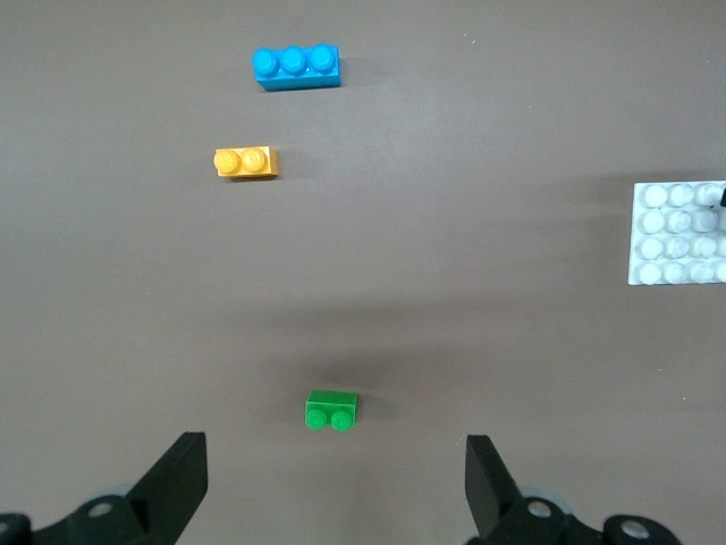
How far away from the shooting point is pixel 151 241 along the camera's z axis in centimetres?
56.4

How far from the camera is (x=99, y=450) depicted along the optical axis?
2.015ft

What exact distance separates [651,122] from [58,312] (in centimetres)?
79.4

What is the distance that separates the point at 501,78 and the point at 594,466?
0.524 m

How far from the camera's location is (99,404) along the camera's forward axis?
603 mm

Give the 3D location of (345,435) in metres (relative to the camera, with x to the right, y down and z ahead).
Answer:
(-0.029, 0.216, 0.600)

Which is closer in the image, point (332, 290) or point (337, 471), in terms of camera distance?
point (332, 290)

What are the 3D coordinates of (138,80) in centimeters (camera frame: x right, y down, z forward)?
(-27.8, -24.1, 53.3)

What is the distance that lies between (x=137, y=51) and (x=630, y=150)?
2.002 feet

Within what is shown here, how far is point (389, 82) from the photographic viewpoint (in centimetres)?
52.7

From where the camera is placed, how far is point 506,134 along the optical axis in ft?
1.747

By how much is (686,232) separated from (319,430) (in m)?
0.536

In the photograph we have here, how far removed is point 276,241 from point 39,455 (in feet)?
1.518

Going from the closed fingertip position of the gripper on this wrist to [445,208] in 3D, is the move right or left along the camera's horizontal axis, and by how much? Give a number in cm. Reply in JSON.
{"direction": "right", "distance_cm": 10.8}

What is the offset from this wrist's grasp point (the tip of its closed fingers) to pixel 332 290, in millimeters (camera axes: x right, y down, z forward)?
(-33, -46, 404)

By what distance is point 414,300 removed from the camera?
568mm

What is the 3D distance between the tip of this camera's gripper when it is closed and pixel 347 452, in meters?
0.475

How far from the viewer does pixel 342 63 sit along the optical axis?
1.722 feet

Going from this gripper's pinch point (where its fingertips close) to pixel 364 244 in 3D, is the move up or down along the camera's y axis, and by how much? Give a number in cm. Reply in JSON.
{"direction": "up", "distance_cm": 10.4}

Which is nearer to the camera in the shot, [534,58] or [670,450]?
[534,58]

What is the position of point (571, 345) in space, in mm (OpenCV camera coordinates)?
(267, 89, 572)

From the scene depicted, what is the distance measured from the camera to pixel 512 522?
10.6cm

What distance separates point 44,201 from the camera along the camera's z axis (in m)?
0.559

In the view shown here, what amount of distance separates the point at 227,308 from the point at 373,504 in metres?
0.342

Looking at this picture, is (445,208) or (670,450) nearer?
(445,208)
